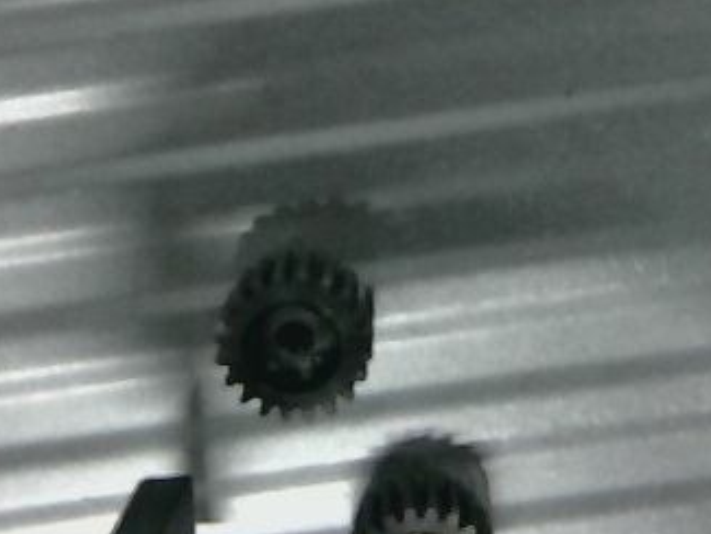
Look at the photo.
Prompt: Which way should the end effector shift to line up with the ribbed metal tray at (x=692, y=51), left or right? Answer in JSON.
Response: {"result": "right"}

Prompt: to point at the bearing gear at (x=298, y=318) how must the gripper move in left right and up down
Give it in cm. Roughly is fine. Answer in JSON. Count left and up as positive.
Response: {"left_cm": 3, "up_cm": 3}

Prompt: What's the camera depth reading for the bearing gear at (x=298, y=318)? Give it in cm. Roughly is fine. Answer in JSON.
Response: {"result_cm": 14}

